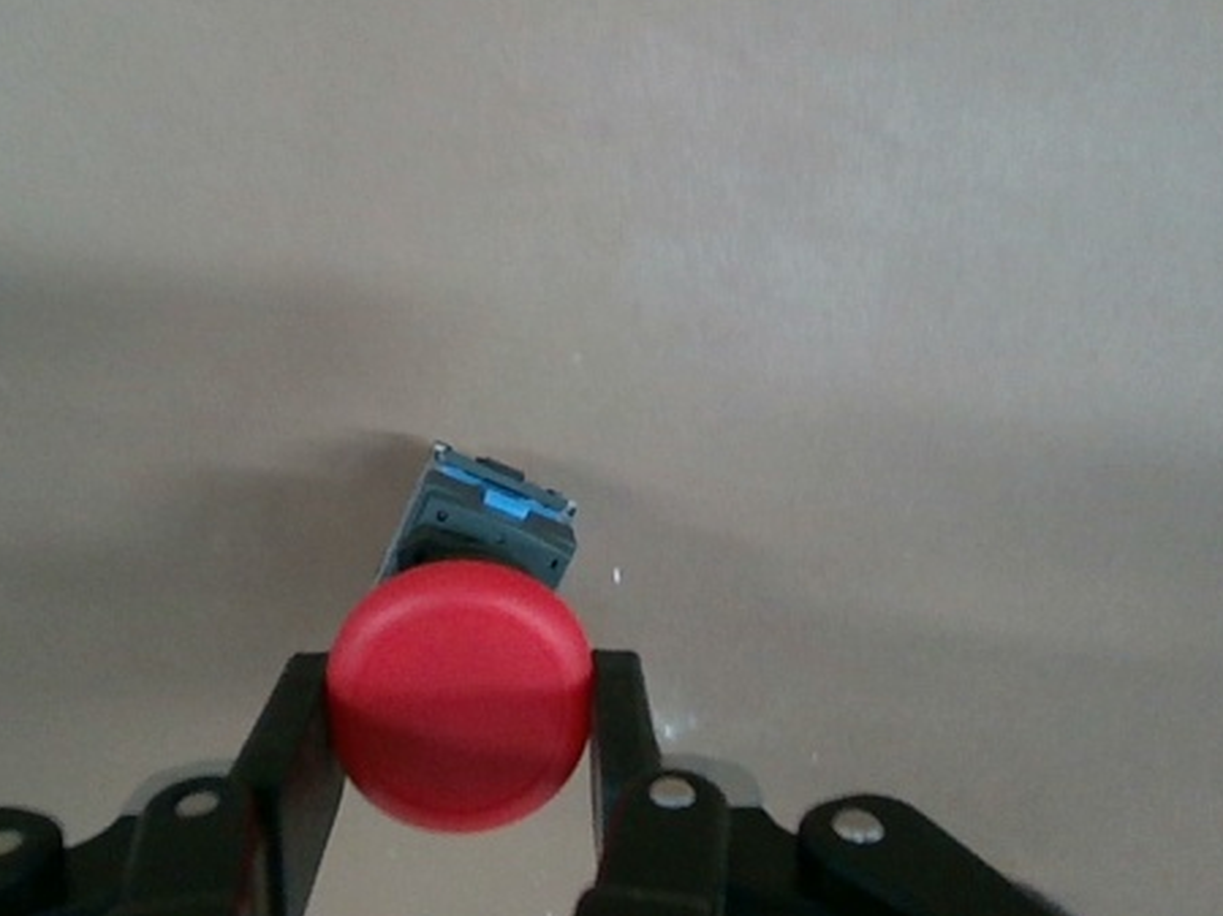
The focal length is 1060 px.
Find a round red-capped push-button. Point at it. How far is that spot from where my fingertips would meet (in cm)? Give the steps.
Where the fingertips would meet: pixel (464, 714), depth ≈ 16.4 cm
Round red-capped push-button: pixel (457, 664), depth ≈ 15.0 cm
Ahead = object depth - fingertip depth = 15.0 - 16.4 = -1.4 cm
Right of the fingertips ≈ 0.0 cm
Down from the fingertips ≈ -1.3 cm
Straight-line distance = sqrt(ahead^2 + right^2 + down^2) = sqrt((-1.4)^2 + 0.0^2 + (-1.3)^2) = 1.9 cm
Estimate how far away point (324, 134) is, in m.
0.226
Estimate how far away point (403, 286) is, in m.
0.230
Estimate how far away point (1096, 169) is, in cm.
24.1
